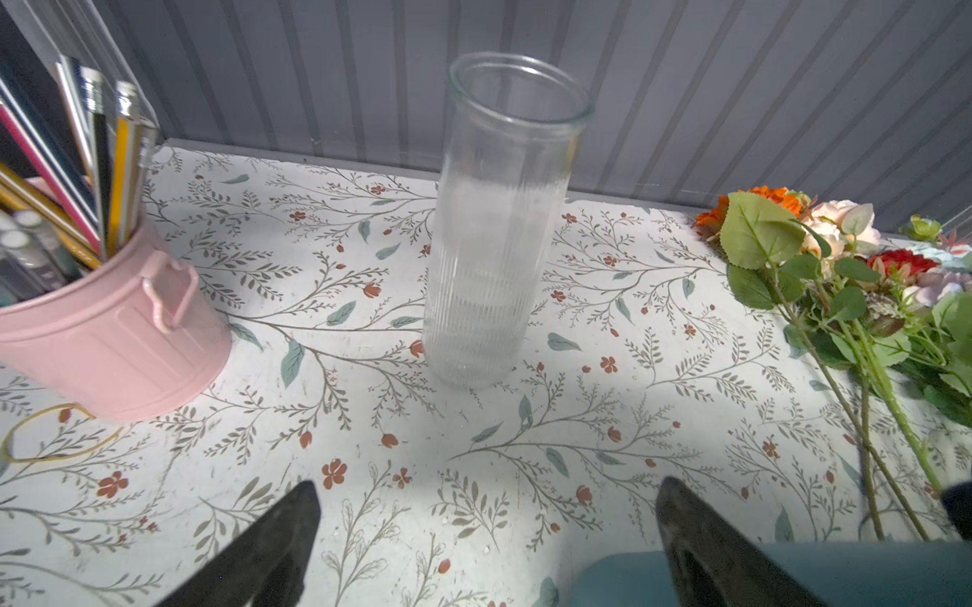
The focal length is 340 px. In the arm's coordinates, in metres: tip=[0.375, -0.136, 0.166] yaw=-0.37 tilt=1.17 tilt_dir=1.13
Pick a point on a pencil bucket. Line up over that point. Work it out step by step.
Pencil bucket: at (123, 340)
Where the gripper would land: (447, 563)
Gap right in the image ≈ -0.186 m
Gap up in the image ≈ 0.088 m
Image right, in the arm's axes = (cos(yaw), sin(yaw)) = (cos(-0.37), sin(-0.37)) = (0.932, -0.362)
Image up, in the arm's axes = (-sin(yaw), cos(yaw)) = (0.362, 0.932)
Move = gap right × image right + gap up × image up = -0.186 × (0.932, -0.362) + 0.088 × (0.362, 0.932) = (-0.141, 0.149) m
New position = tip + move = (0.375, -0.136) + (-0.141, 0.149) = (0.234, 0.013) m
Length of the move = √((-0.141)² + 0.149²) = 0.205 m
Lined up already (within 0.02 m)? 0.205 ≥ 0.02, so no
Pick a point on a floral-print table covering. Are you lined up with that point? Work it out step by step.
Floral-print table covering: at (481, 491)
Where the gripper would land: (447, 563)
Gap right in the image ≈ 0.021 m
Gap up in the image ≈ 0.038 m
Image right, in the arm's axes = (cos(yaw), sin(yaw)) = (cos(-0.37), sin(-0.37)) = (0.932, -0.362)
Image up, in the arm's axes = (-sin(yaw), cos(yaw)) = (0.362, 0.932)
Move = gap right × image right + gap up × image up = 0.021 × (0.932, -0.362) + 0.038 × (0.362, 0.932) = (0.033, 0.028) m
New position = tip + move = (0.375, -0.136) + (0.033, 0.028) = (0.408, -0.108) m
Length of the move = √(0.033² + 0.028²) = 0.043 m
Lined up (within 0.02 m)? 0.043 ≥ 0.02, so no
